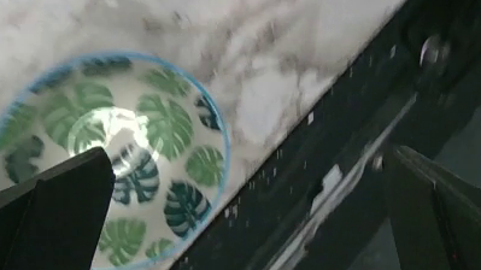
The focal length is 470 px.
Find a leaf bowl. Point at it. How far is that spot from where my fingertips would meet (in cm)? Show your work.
Where the fingertips would meet: at (246, 156), depth ≈ 14.9 cm
Leaf bowl: at (133, 104), depth ≈ 29.9 cm
Ahead = object depth - fingertip depth = 29.9 - 14.9 = 15.0 cm
Right of the fingertips ≈ -7.9 cm
Down from the fingertips ≈ -1.4 cm
Total distance = sqrt(ahead^2 + right^2 + down^2) = sqrt(15.0^2 + (-7.9)^2 + (-1.4)^2) = 17.0 cm
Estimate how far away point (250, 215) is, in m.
0.35
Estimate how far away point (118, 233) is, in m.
0.28
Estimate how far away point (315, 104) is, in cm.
35.6
